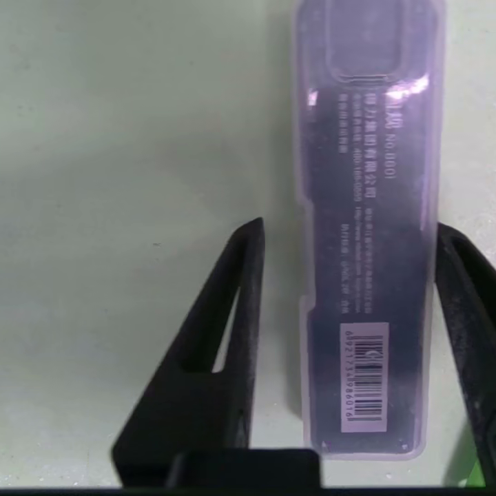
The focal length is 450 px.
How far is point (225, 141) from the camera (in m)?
0.119
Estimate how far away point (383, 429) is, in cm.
12.4
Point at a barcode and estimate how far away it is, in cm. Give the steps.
Location: (362, 338)
Edges: (341, 377), (387, 377)
Size in the image = 387 − 341 = 46 px
Actual size ≈ 1.2 cm
Distance = focal length × actual size / size in the image = 450 × 1.2 / 46 = 11.7 cm
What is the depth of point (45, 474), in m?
0.149
